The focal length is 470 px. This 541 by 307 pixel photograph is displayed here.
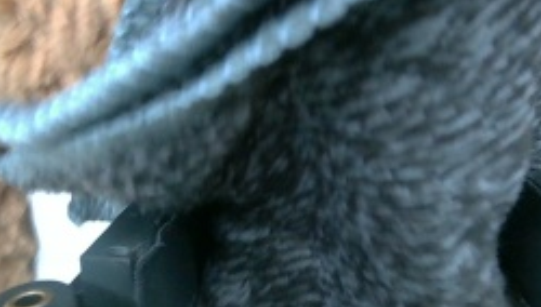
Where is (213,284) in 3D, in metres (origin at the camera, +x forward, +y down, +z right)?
(0.092, 0.025, -0.011)

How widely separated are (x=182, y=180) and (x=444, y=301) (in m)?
0.047

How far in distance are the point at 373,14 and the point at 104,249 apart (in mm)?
51

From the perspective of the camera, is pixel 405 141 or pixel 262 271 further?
pixel 262 271

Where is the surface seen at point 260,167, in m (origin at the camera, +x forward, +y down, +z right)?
(0.082, 0.002, -0.001)

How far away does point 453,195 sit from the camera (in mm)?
69

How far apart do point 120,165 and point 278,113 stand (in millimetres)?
25

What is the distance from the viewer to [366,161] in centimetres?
7.0

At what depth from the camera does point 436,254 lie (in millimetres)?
72

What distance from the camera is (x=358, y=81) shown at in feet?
0.219

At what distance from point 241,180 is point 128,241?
0.069 feet

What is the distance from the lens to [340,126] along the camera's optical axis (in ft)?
0.231

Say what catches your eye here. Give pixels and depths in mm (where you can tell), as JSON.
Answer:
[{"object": "grey knit garment", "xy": [375, 234], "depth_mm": 76}, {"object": "ribbed hem", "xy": [213, 50]}]

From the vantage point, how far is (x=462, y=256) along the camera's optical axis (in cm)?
7.2

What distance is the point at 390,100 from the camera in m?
0.065

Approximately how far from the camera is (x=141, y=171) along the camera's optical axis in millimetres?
74

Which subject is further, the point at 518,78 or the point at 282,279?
the point at 282,279

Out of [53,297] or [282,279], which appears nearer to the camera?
[53,297]
